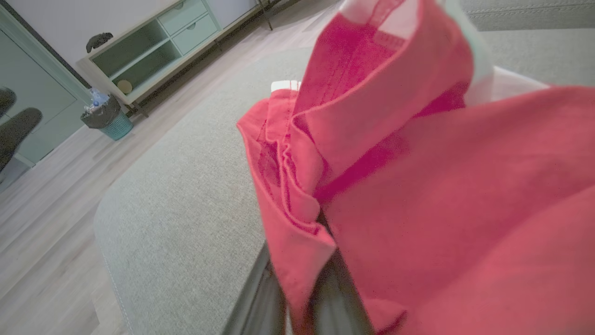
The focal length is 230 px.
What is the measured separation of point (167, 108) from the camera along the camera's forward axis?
5.538ft

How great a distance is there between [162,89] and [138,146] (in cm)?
90.2

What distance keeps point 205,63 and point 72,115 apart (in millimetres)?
1321

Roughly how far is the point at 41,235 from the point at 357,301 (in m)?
1.810

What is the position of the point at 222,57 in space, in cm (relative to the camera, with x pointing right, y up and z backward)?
(-65.8, 113.0, -200.0)

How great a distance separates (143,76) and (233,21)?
0.925 m

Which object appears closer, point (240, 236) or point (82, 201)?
point (240, 236)

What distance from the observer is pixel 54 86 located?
6.154ft

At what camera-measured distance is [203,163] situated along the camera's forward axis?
0.916ft

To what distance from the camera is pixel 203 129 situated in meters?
0.343

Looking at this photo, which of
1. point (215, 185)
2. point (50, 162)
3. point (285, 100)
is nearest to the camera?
point (285, 100)

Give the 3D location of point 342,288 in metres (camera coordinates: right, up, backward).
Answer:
(0.012, -0.027, -0.061)

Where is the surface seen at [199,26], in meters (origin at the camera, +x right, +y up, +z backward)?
(-0.793, 1.296, -1.820)

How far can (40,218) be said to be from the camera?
130.7cm

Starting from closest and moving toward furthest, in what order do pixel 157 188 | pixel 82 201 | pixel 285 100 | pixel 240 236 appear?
pixel 285 100, pixel 240 236, pixel 157 188, pixel 82 201

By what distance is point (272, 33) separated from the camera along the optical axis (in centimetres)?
191.8

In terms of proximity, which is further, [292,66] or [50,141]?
[50,141]

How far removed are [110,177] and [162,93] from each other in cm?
106.6

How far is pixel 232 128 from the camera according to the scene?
302 mm

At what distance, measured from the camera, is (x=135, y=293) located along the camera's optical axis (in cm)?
21.9

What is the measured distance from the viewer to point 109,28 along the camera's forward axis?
162.8 centimetres

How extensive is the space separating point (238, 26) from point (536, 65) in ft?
9.055

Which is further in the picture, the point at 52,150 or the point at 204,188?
the point at 52,150
